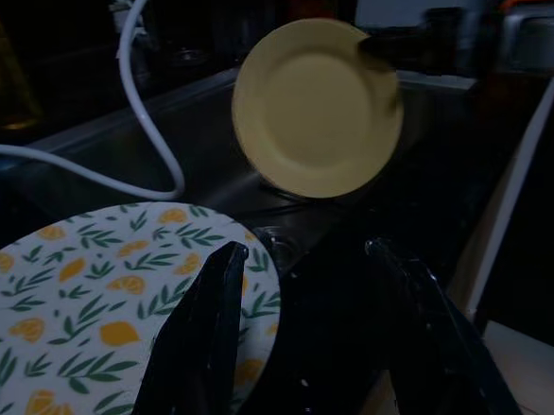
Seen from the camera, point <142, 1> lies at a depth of 0.427 m.
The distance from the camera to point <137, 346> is 0.187 m.
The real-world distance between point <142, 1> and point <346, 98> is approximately 0.259 m.
